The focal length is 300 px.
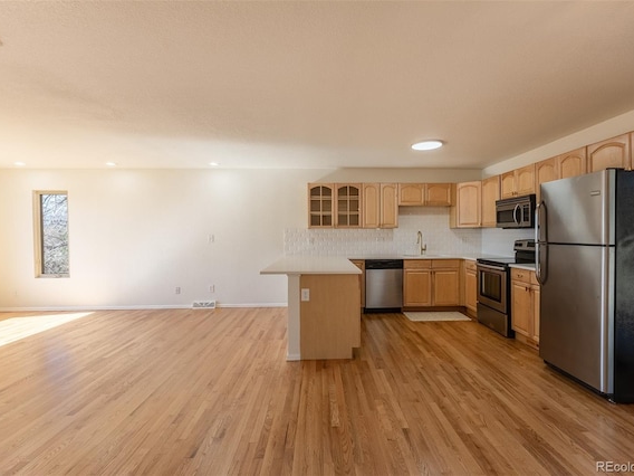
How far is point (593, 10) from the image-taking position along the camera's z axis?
5.09ft

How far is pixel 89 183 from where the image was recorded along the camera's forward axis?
201 inches

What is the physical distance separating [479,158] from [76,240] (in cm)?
678

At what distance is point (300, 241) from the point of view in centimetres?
530

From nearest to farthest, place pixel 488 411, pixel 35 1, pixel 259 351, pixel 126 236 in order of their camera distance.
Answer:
pixel 35 1
pixel 488 411
pixel 259 351
pixel 126 236

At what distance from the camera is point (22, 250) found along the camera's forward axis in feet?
16.6

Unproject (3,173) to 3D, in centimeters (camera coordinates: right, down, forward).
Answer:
(-538, -110, 502)

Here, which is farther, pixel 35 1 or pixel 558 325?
pixel 558 325

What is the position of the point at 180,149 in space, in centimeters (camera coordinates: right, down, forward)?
(-184, -119, 397)

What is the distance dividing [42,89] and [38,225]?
13.4ft

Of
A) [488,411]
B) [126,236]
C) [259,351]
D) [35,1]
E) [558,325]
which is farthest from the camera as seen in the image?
[126,236]

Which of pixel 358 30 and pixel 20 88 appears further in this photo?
pixel 20 88

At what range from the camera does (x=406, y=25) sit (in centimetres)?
163

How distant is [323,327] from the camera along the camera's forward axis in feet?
10.2

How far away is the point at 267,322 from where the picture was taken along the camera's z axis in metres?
4.37

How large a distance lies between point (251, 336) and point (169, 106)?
2.70 meters

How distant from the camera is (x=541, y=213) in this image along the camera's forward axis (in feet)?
9.32

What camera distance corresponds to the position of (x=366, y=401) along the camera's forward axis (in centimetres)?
227

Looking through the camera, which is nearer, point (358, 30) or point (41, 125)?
point (358, 30)

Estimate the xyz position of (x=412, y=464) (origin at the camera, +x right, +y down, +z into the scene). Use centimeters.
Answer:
(52, 124, 164)

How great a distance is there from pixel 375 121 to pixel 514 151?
247 centimetres

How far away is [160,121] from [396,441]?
3366mm

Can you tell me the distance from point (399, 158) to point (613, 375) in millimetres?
3334
